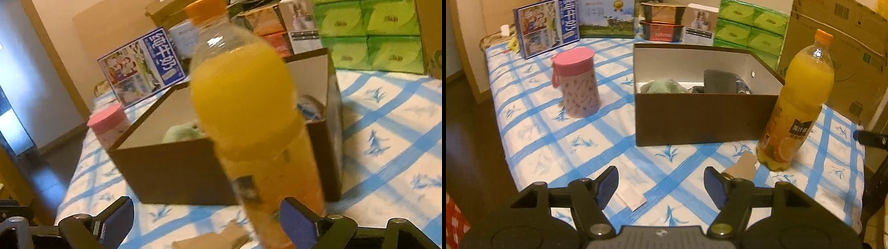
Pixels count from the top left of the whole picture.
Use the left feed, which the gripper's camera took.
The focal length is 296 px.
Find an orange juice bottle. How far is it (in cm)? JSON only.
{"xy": [254, 134], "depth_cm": 22.7}
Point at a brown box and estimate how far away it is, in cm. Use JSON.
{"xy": [192, 170], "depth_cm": 39.9}
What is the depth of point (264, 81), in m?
0.215
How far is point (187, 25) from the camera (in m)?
1.044
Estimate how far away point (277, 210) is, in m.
0.256
